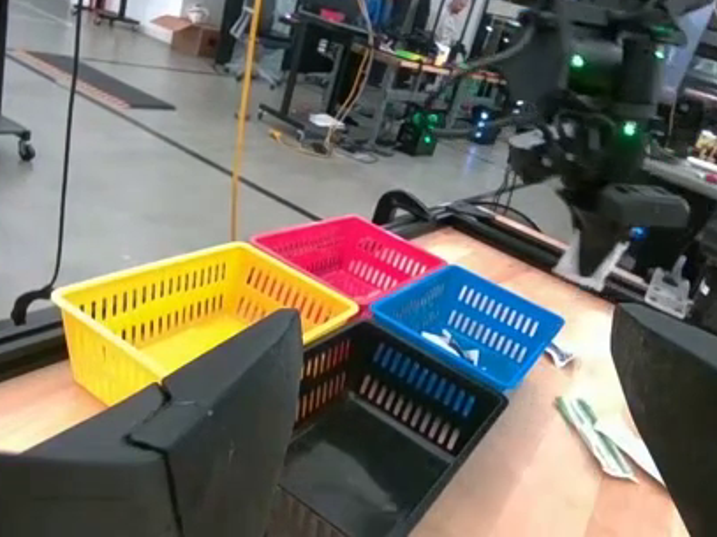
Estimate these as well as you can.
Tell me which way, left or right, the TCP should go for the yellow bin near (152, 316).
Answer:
left
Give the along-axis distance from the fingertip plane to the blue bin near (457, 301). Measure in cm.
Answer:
approximately 36.5 cm
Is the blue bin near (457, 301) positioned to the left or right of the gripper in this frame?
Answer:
right
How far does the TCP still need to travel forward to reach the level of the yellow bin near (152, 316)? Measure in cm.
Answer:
approximately 22.3 cm
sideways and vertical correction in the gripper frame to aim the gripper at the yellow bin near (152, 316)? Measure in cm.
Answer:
left 16.9 cm, then down 12.1 cm
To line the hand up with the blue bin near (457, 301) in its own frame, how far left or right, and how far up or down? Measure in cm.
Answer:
right 3.9 cm, then down 18.4 cm
